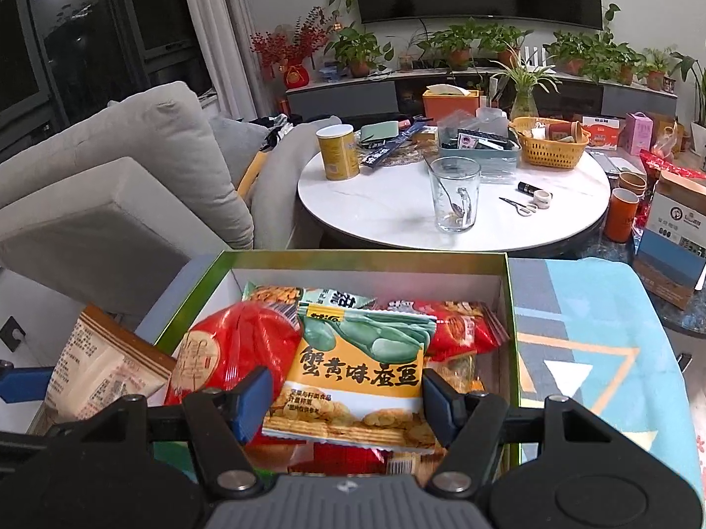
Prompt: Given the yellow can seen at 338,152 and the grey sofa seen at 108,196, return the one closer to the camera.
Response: The grey sofa.

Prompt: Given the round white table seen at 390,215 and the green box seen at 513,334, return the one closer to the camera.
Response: The green box.

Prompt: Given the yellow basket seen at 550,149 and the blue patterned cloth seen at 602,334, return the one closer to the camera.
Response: The blue patterned cloth.

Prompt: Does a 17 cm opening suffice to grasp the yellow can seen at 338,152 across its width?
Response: Yes.

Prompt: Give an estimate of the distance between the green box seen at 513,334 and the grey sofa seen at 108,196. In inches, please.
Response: 17.7 in.

